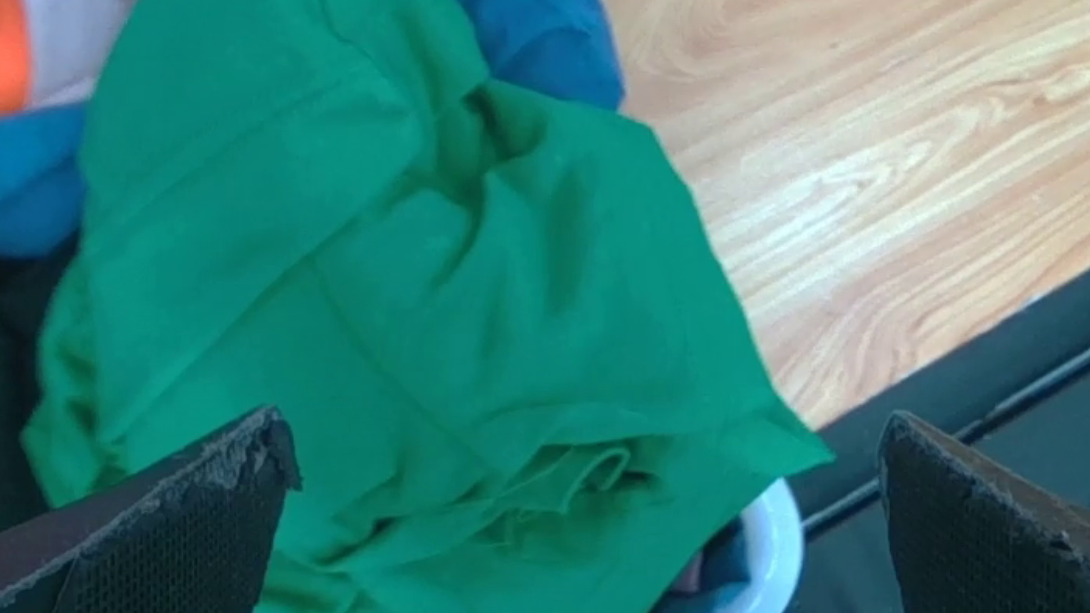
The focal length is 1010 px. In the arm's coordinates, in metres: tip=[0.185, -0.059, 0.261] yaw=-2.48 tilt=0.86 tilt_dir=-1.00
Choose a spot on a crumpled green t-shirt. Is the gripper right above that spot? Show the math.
Crumpled green t-shirt: at (371, 252)
Going straight down, the gripper lands at: (544, 376)
Gap right in the picture ≈ -0.040 m
Gap up in the picture ≈ 0.029 m
Picture right, in the arm's axes = (cos(yaw), sin(yaw)) = (cos(-2.48), sin(-2.48)) = (-0.789, -0.614)
Picture up, in the arm's axes = (-sin(yaw), cos(yaw)) = (0.614, -0.789)
Move = gap right · picture right + gap up · picture up = -0.040 · (-0.789, -0.614) + 0.029 · (0.614, -0.789) = (0.049, 0.002) m
New position = tip + move = (0.185, -0.059) + (0.049, 0.002) = (0.234, -0.057) m
Length of the move = √(0.049² + 0.002²) = 0.049 m
Lined up (within 0.02 m)? 0.049 ≥ 0.02, so no
